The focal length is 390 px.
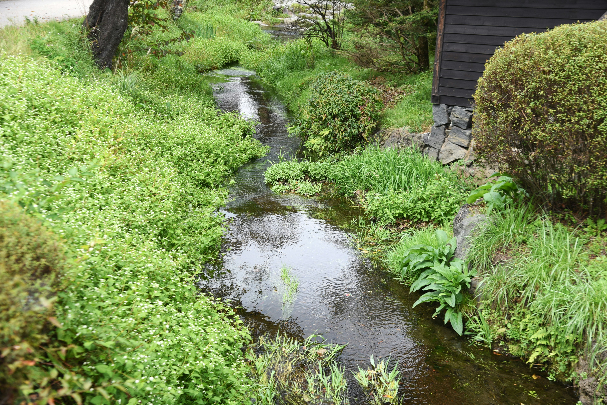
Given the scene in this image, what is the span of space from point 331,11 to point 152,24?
8.47 meters

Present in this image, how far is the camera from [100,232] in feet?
10.1

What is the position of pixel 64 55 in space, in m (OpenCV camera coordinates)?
(-4.58, -2.81, 7.53)

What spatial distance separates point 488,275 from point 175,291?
3.25 metres

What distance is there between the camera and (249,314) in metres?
4.27

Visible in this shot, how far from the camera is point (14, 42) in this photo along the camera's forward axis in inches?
276

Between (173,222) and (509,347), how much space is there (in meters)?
3.98

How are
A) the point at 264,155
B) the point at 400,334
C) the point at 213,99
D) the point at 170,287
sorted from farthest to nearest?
the point at 213,99 → the point at 264,155 → the point at 400,334 → the point at 170,287

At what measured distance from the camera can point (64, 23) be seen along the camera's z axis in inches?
352

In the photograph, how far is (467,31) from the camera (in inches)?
281

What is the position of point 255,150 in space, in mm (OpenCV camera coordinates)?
(-1089, -1200, 9000)

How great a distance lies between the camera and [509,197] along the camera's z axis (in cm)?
488

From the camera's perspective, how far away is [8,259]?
1.74 m

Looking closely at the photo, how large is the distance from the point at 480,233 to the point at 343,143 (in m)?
4.70

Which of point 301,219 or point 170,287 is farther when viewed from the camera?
point 301,219

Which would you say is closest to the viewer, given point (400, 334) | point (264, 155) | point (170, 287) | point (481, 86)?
point (170, 287)

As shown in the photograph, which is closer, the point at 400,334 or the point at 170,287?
the point at 170,287

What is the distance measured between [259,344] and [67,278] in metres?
2.22

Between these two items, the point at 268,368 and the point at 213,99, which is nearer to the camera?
the point at 268,368

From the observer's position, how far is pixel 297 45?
16.7m

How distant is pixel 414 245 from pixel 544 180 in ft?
5.45

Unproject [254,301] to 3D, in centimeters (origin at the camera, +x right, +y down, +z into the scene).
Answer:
(-55, 113, 448)

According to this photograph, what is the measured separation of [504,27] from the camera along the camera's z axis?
22.4ft
